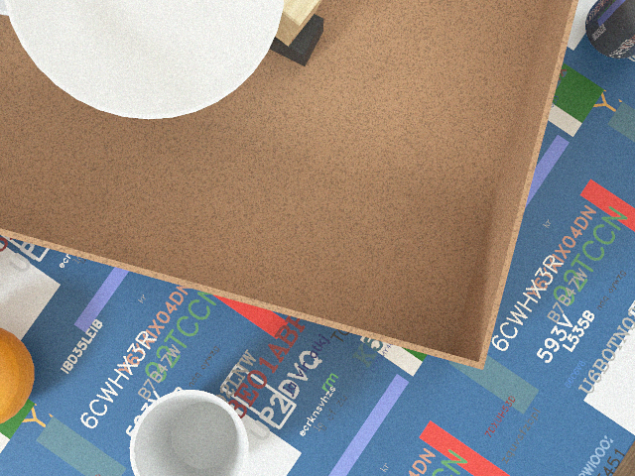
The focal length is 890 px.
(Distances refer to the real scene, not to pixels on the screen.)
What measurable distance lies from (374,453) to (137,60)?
34.8cm

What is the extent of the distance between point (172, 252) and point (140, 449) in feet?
0.525

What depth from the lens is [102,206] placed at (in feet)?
2.329

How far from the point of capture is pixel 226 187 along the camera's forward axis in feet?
2.335

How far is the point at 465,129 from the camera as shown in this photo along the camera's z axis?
2.352 ft

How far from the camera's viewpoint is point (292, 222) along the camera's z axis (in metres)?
0.709

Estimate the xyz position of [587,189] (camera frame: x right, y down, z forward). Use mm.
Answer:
(217, -39, 716)

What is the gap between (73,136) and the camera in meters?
0.715

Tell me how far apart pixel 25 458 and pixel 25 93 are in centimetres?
28.9

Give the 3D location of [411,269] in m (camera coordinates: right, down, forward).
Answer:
(0.074, 0.025, 0.706)

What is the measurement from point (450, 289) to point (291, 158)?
164 mm

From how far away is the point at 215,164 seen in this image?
0.714m

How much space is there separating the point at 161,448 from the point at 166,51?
0.966 feet

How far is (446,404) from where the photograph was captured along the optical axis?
699 mm

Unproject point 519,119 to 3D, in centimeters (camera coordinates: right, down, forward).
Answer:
(15.5, -9.1, 68.8)

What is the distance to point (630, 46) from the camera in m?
0.689

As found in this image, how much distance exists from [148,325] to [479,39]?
35.1 centimetres

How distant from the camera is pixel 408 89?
72.0 cm
